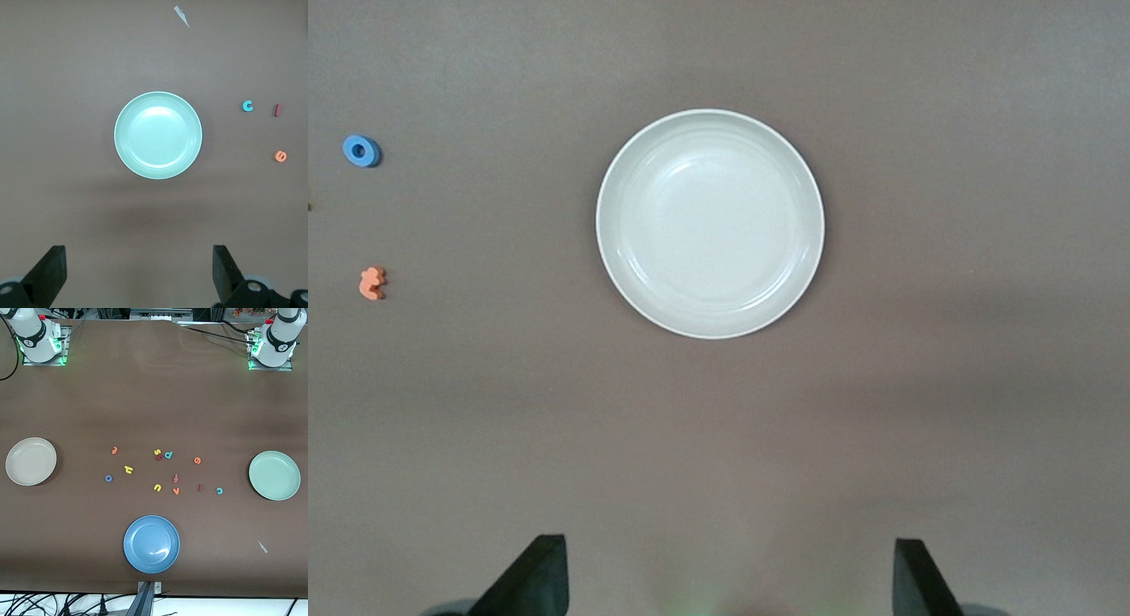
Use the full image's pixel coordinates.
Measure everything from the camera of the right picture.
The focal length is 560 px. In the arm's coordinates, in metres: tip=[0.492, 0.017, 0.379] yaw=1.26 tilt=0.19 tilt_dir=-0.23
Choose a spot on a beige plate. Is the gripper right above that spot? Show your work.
Beige plate: at (710, 222)
Going straight down, the gripper lands at: (750, 290)
Offset right in the image ~ -0.035 m
Offset up in the image ~ 0.063 m
Image right, in the arm's axes = (cos(yaw), sin(yaw)) = (cos(1.26), sin(1.26)) = (0.306, 0.952)
Image up, in the arm's axes = (-sin(yaw), cos(yaw)) = (-0.952, 0.306)
Move = offset right * image right + offset up * image up = -0.035 * (0.306, 0.952) + 0.063 * (-0.952, 0.306) = (-0.071, -0.014) m
Target = tip + move = (0.492, 0.017) + (-0.071, -0.014) = (0.421, 0.003) m
Length of the move = sqrt((-0.071)**2 + (-0.014)**2) = 0.072 m
Lined up (within 0.02 m)? 0.072 >= 0.02, so no
